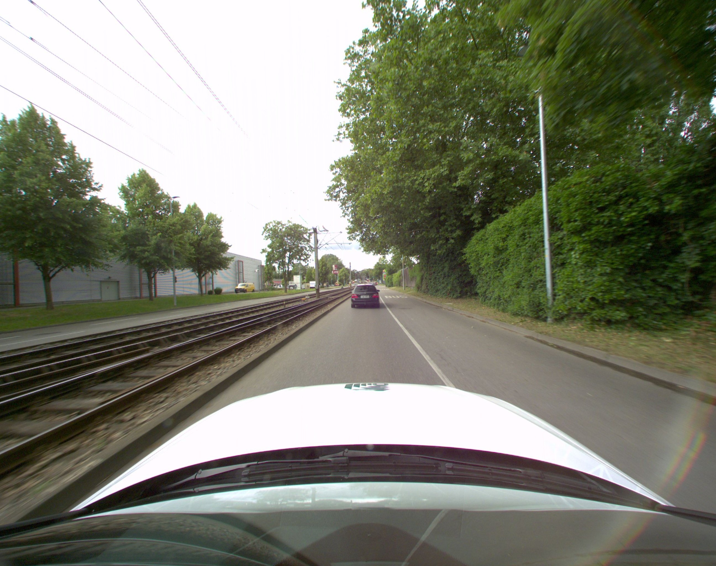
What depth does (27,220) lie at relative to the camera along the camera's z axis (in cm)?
1671

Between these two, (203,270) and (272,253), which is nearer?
(203,270)

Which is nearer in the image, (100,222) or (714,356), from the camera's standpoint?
(714,356)

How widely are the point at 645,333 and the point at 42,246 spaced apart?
3042 centimetres

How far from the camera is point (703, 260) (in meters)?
5.75

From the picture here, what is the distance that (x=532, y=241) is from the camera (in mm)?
8795

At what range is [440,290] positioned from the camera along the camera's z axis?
67.9 ft

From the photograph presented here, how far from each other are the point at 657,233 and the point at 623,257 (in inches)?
57.9

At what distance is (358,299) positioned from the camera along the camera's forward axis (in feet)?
50.8

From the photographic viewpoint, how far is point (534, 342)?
6.57m

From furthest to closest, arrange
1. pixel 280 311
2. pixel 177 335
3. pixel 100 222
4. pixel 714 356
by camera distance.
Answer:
1. pixel 100 222
2. pixel 280 311
3. pixel 177 335
4. pixel 714 356

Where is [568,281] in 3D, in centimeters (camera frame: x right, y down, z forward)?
(553, 0, 720)

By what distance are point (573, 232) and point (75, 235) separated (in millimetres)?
27893

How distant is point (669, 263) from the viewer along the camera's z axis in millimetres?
6037

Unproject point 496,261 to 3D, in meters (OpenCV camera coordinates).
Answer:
(5.52, -0.83, 11.08)

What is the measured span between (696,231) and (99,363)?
41.0 feet

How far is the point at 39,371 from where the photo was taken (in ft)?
16.0

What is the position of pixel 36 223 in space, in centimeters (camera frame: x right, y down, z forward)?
(-2080, -363, 1709)

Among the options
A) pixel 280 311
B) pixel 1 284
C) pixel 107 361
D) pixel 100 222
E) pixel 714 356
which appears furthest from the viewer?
pixel 1 284

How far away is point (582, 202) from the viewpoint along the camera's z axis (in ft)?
22.4

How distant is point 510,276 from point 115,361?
36.3 feet

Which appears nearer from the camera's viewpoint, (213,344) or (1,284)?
(213,344)

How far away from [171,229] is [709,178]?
33.1 metres
